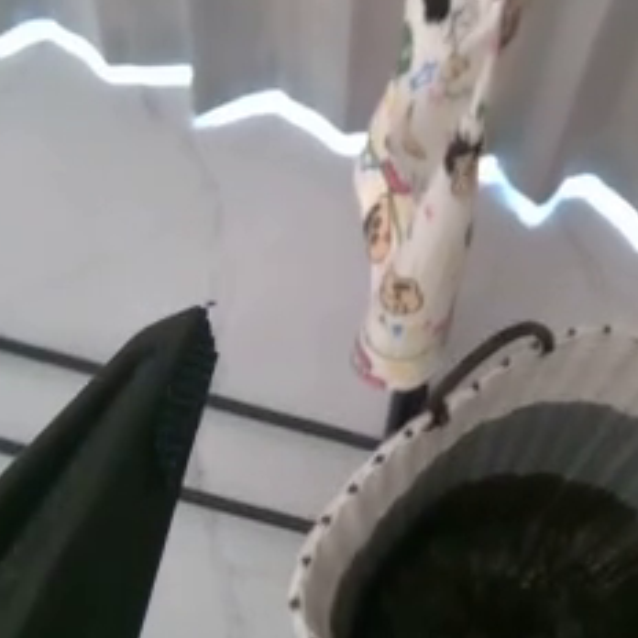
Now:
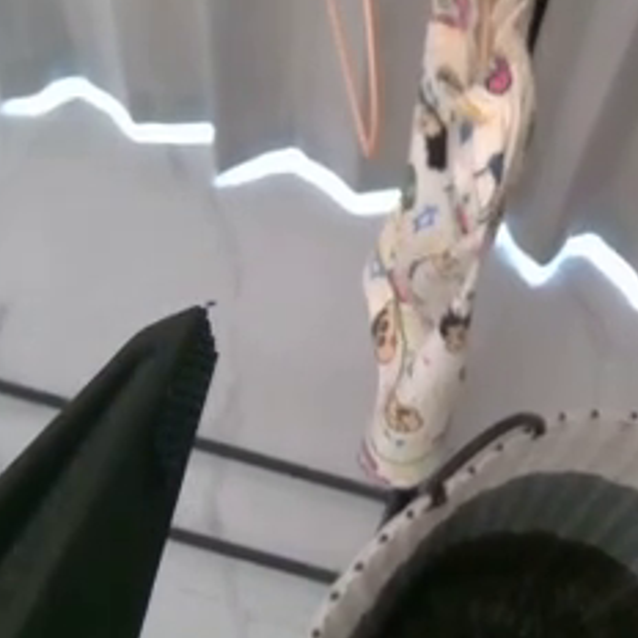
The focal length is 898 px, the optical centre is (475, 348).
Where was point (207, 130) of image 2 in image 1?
[185, 71]
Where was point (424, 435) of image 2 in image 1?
[425, 321]
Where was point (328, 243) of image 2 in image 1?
[313, 187]
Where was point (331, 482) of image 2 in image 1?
[319, 431]
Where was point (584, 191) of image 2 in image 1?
[579, 132]
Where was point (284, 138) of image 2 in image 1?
[267, 79]
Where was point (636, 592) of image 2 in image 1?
out of view
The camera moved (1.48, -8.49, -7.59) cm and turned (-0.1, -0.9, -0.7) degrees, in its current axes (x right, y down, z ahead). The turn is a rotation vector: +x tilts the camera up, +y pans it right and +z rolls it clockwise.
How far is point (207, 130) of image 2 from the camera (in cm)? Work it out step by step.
Same point in image 1: (185, 71)
Lens distortion: small
Without the rotation = (185, 71) rotated by (0.1, 0.9, 0.7) degrees = (204, 67)
Parallax in y = 67 − 130 = -63 px
Pixels from centre = 67 − 348 = -281 px
Depth = (focal length × move down − pixels from centre × move ahead) / parallax = (898 × (-8.49) − (-281) × (-7.59)) / (-63) = (-7624.02 − 2132.79) / (-63) = -9756.81 / (-63) = 154.9 cm
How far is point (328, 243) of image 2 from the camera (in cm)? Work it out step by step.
Same point in image 1: (313, 187)
Lens distortion: small
Without the rotation = (313, 187) rotated by (0.1, 0.9, 0.7) degrees = (329, 184)
Parallax in y = 184 − 243 = -59 px
Pixels from centre = 184 − 348 = -164 px
Depth = (focal length × move down − pixels from centre × move ahead) / parallax = (898 × (-8.49) − (-164) × (-7.59)) / (-59) = (-7624.02 − 1244.76) / (-59) = -8868.78 / (-59) = 150.3 cm
